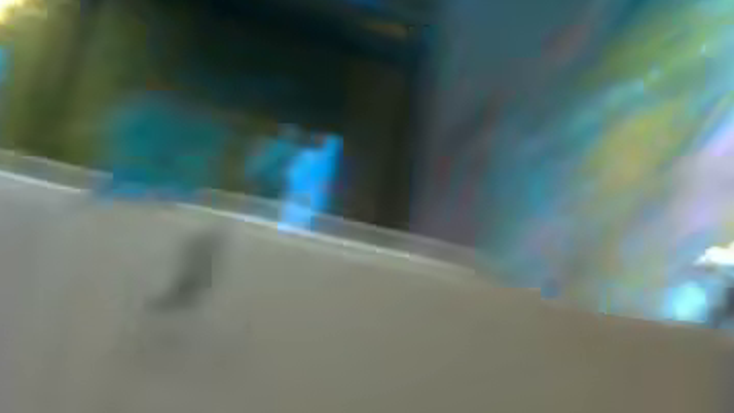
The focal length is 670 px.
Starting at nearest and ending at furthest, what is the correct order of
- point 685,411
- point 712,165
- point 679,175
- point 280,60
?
point 685,411
point 712,165
point 679,175
point 280,60

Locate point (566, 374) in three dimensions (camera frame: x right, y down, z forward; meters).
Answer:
(0.199, 0.168, 0.642)

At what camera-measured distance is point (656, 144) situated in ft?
3.72

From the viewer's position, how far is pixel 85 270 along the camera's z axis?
23.35 inches

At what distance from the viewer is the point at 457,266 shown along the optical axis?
2.092 feet

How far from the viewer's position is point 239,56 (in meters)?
2.48

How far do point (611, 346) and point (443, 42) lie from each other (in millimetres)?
2106

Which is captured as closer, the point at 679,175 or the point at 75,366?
the point at 75,366

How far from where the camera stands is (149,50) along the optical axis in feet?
7.95

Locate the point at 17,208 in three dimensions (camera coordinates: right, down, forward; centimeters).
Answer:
(-29.9, 0.3, 59.0)

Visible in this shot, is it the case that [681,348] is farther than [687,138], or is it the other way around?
[687,138]

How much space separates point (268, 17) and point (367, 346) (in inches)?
82.49

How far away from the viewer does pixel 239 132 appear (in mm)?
2456

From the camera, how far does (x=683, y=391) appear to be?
65.9cm

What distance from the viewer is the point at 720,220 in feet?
2.93

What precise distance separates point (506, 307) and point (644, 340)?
15.2cm

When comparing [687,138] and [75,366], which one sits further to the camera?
[687,138]

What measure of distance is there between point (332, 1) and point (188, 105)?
66.1cm

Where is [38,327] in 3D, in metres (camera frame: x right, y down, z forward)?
(-0.283, 0.105, 0.583)

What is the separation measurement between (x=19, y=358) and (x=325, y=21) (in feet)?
7.02

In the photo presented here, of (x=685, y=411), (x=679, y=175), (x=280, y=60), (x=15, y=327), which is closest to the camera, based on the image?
(x=15, y=327)

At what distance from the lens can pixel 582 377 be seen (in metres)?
0.65

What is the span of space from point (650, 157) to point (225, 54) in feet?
5.65
